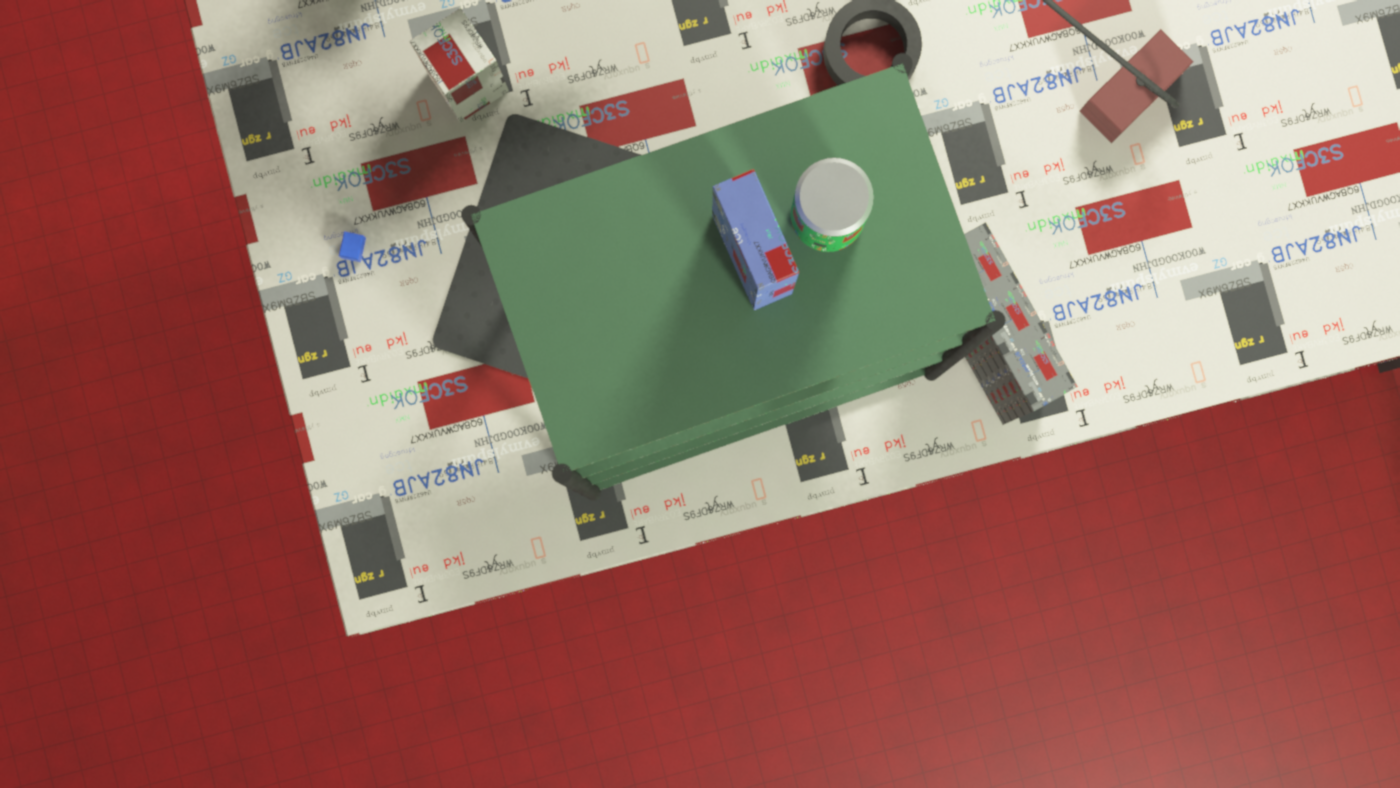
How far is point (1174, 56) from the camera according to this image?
294.7 cm

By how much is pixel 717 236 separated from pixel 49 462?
173.8 centimetres

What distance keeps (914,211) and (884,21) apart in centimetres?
73.3

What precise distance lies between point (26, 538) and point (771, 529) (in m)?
1.062

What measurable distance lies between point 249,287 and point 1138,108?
1429mm

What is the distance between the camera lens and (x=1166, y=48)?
2.947m

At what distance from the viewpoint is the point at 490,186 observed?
9.887 feet

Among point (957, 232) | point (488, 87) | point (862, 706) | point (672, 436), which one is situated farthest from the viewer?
point (862, 706)

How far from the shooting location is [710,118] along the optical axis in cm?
302.0

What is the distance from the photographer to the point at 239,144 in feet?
9.907

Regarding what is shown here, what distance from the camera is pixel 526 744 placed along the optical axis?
3756mm

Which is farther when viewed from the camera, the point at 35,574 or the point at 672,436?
the point at 35,574

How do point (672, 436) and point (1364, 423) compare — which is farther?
point (1364, 423)

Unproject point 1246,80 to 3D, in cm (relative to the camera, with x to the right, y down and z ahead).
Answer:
(62.4, -35.8, 302.2)

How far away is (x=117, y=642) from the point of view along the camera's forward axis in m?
3.766

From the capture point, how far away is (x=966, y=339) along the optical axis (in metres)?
2.511

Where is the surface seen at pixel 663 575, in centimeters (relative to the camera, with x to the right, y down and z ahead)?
(-5.2, 25.8, 377.1)
